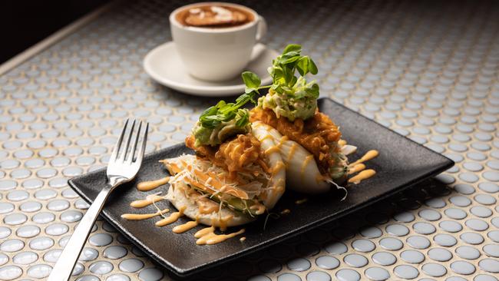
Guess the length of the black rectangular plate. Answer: About 275 mm.
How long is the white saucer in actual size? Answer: About 137 mm.
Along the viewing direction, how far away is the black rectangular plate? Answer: About 759 mm.
